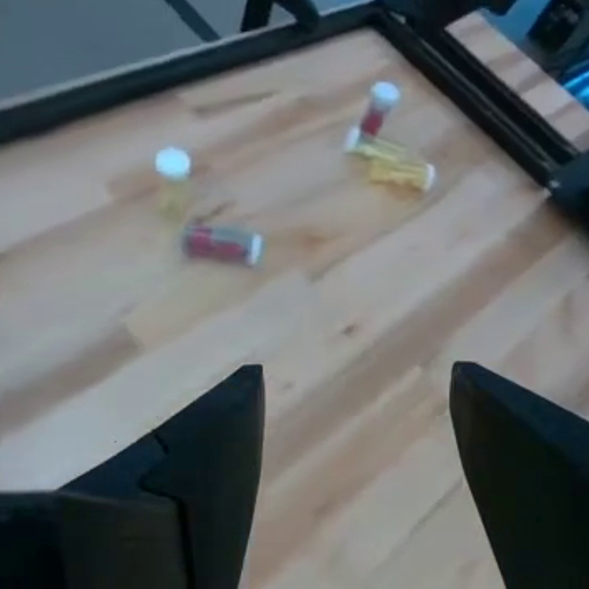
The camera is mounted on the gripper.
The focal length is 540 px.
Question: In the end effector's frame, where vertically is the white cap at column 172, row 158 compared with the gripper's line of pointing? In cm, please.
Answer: 1.2 centimeters up.

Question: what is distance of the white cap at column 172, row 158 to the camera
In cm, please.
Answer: 41.7 centimeters.

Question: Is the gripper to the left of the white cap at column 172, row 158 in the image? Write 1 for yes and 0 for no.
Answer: 0

